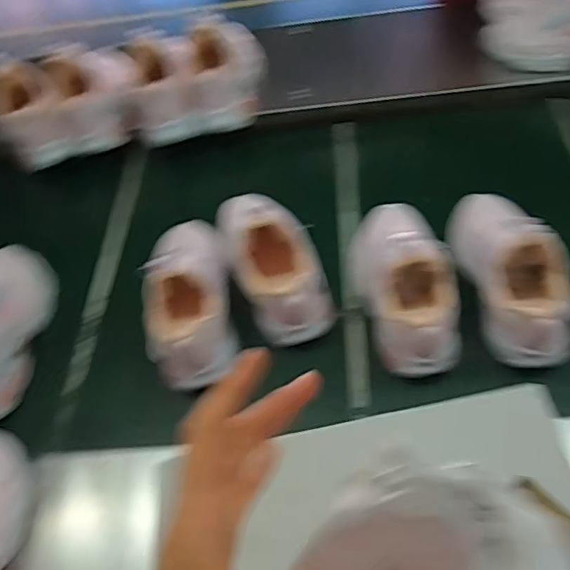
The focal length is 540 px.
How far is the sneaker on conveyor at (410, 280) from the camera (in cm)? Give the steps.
Edges: (374, 207), (442, 372)
Physical size ≈ 18.9 cm
Size in the image = √((442 − 374)² + (372 − 207)²) = 178 px
Distance from the camera = focal length × physical size ÷ size in the image = 540 × 18.9 ÷ 178 = 57.3 cm
